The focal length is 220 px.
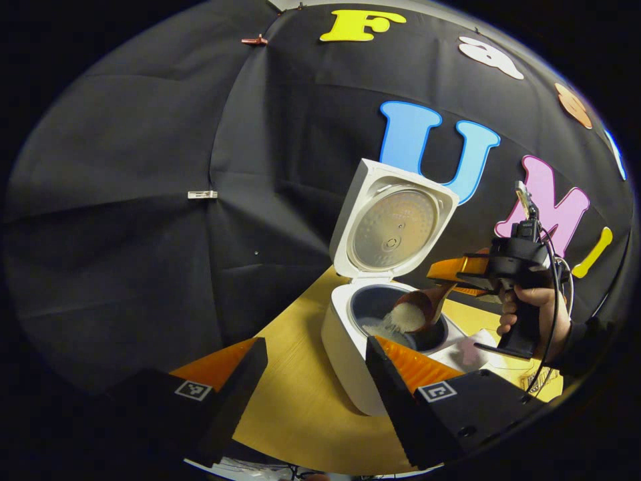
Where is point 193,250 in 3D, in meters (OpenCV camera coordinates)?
(-0.371, 0.032, 0.546)

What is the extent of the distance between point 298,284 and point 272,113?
0.723 meters

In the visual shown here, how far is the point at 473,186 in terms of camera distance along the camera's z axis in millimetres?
444

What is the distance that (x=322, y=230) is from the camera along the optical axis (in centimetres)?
73.6

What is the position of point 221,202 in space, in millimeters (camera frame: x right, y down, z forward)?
(-300, -134, 592)

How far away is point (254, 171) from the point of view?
2.029ft

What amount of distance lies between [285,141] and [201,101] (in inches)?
11.82

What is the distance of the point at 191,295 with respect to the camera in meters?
0.561

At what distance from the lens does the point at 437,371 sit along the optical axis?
0.079 m

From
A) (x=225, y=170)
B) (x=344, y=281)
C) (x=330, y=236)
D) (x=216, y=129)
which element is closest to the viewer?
(x=216, y=129)

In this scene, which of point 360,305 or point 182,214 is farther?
point 182,214

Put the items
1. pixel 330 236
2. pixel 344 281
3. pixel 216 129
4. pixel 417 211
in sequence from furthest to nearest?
pixel 330 236 → pixel 344 281 → pixel 216 129 → pixel 417 211

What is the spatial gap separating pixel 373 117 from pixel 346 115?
2.89 inches

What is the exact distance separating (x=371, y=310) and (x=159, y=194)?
23.00 inches

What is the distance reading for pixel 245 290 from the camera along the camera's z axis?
2.454 ft

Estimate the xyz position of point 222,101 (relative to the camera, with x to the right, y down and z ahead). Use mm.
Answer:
(-278, -453, 441)

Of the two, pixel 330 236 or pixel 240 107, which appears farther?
pixel 330 236

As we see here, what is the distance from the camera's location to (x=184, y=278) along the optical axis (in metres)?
0.535

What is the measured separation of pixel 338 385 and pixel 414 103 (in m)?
0.721

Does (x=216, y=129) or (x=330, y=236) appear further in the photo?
(x=330, y=236)

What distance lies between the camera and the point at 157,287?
457mm

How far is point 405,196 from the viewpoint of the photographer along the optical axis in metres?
0.325
